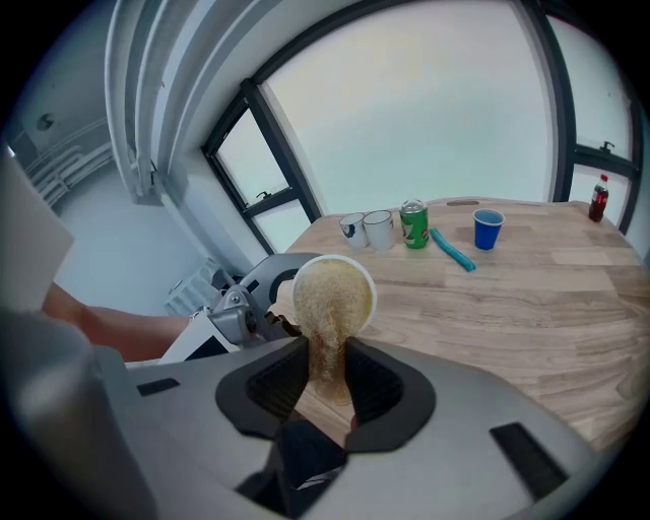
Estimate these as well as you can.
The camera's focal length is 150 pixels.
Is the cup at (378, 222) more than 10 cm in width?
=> no
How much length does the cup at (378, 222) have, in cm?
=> Estimated 11.0 cm.
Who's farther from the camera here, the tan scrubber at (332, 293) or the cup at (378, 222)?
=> The cup, it's more distant.
